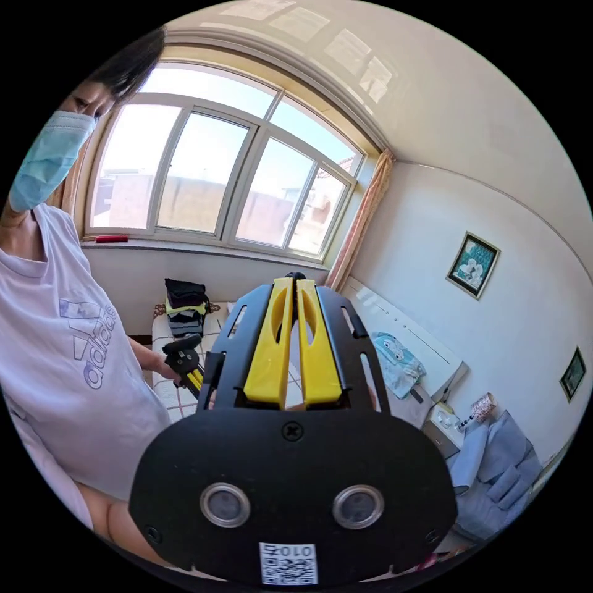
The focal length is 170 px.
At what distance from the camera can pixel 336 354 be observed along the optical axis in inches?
2.84

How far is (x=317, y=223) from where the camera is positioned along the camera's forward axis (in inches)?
86.78

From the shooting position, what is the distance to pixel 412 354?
5.671 ft

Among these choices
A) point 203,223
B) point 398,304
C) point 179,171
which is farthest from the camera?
point 398,304

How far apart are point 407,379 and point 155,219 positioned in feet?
9.489

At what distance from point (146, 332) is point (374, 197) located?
317.8 cm

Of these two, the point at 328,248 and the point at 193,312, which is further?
the point at 328,248

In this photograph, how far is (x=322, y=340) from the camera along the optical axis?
7.7 cm

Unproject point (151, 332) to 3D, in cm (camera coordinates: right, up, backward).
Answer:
(-152.7, -31.5, -140.0)

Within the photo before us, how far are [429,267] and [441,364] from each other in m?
1.146

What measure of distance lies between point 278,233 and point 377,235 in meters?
1.386

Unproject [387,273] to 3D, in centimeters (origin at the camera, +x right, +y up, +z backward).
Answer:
(120.7, 38.0, -211.2)

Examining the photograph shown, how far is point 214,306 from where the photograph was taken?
5.247ft

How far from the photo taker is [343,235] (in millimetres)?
2294

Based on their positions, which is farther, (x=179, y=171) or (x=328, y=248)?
(x=328, y=248)

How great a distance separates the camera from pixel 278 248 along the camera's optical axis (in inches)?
78.85

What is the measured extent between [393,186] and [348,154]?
0.779 metres

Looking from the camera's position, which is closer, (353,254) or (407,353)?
(407,353)

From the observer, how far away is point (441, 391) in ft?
4.610

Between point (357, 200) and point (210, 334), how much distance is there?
241.1 centimetres

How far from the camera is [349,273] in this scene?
2.538 m

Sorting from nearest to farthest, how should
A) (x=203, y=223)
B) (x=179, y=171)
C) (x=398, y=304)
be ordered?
(x=179, y=171) → (x=203, y=223) → (x=398, y=304)

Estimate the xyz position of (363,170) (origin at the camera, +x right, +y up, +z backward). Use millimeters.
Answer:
(954, 1893, -1959)
